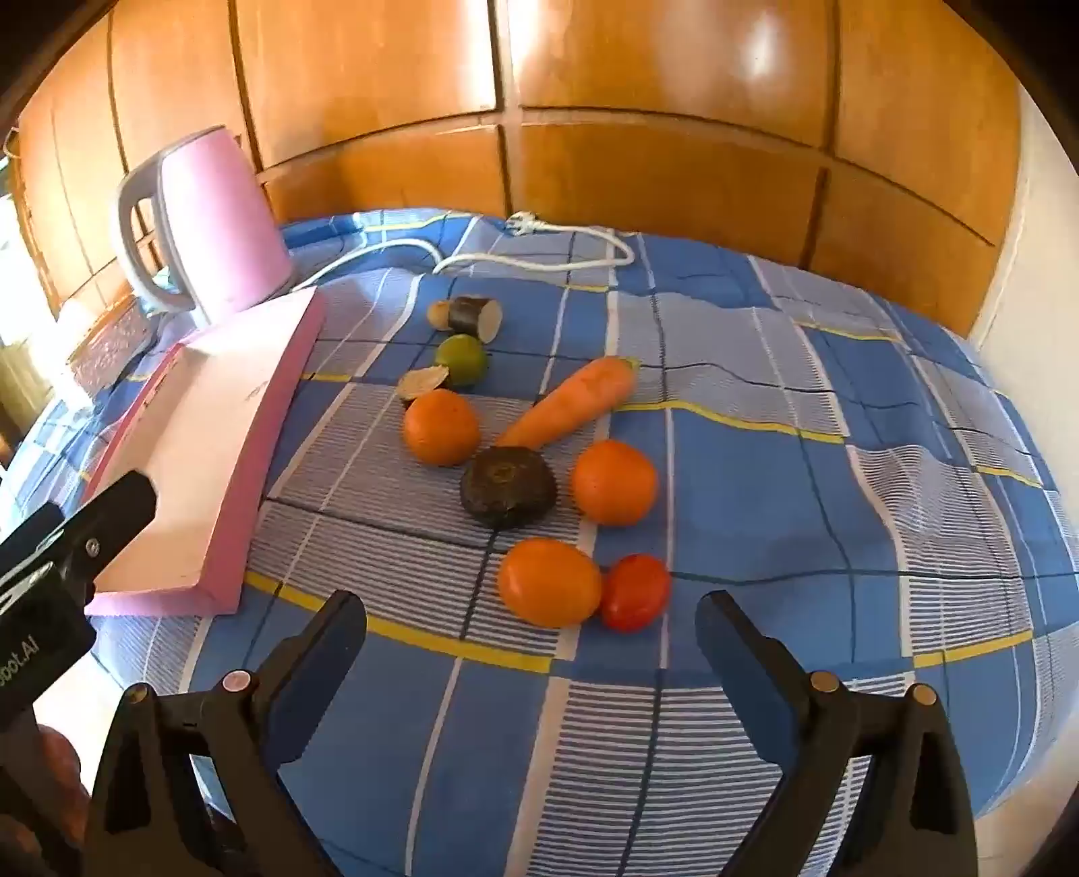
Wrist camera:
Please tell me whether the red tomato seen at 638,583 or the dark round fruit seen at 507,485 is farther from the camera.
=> the dark round fruit
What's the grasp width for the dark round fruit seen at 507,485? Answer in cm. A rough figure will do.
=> 4 cm
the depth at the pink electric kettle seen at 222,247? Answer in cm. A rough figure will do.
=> 29 cm
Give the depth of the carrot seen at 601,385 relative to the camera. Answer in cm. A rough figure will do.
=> 22 cm
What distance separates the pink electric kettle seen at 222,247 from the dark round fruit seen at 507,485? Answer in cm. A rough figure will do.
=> 41 cm
